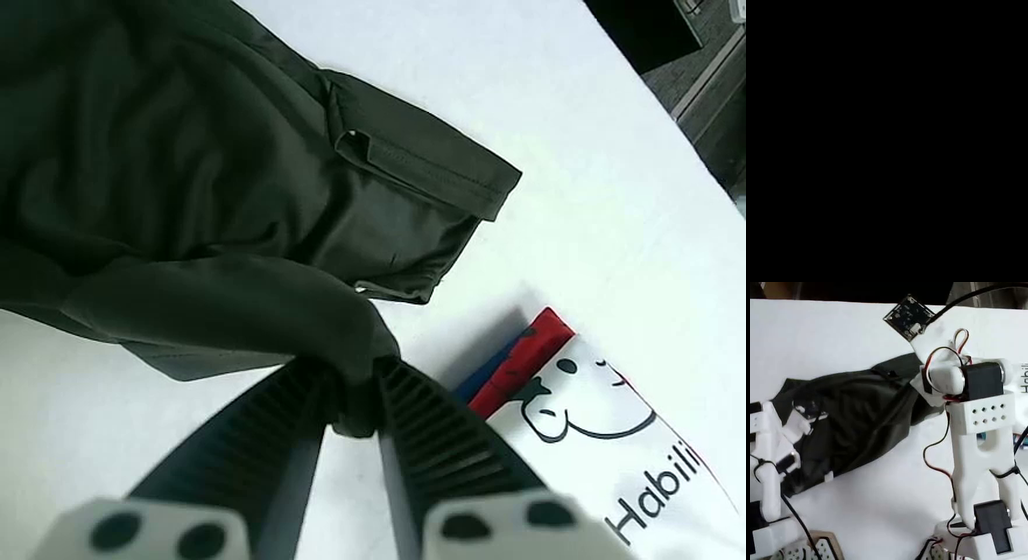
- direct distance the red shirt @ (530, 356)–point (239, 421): 23.5 centimetres
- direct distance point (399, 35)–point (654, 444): 28.2 centimetres
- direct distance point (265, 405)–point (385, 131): 23.1 centimetres
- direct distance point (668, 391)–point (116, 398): 35.7 centimetres
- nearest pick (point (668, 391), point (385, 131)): Point (385, 131)
